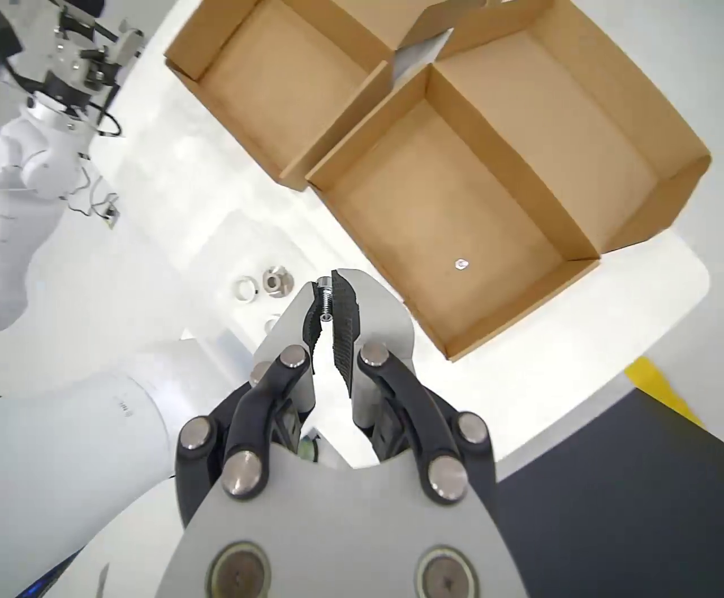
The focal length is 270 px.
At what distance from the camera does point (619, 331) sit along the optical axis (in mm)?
342

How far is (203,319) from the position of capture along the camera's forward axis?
0.460m

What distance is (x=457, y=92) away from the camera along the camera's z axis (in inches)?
12.59

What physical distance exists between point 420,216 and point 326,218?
150mm

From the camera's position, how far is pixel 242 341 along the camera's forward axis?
0.504 m

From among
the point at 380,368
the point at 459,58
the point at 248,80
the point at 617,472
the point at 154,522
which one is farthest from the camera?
the point at 154,522

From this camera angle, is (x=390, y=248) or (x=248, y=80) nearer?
(x=390, y=248)

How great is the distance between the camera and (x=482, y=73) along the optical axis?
327mm

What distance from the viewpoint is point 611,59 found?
0.323m

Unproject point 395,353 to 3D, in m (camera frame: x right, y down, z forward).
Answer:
(0.016, 0.021, 0.093)

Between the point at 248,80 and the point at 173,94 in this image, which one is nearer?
the point at 248,80

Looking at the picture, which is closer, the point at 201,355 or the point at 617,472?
the point at 201,355

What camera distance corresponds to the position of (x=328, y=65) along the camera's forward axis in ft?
1.372

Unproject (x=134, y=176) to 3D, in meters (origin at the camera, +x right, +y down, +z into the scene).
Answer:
(-0.417, -0.226, 0.525)

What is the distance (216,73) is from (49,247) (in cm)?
209.3

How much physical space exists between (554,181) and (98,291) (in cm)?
210.1

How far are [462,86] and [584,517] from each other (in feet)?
3.884

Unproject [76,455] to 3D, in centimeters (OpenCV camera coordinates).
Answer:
(-33.3, 20.3, 31.7)

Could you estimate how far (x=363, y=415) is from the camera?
9.0 cm

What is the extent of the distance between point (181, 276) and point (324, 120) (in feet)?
1.255

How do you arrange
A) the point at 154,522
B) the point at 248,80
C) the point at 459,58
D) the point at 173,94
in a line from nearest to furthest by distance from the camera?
the point at 459,58
the point at 248,80
the point at 173,94
the point at 154,522

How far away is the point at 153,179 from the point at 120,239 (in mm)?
1222

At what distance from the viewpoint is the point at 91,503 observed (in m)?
0.310
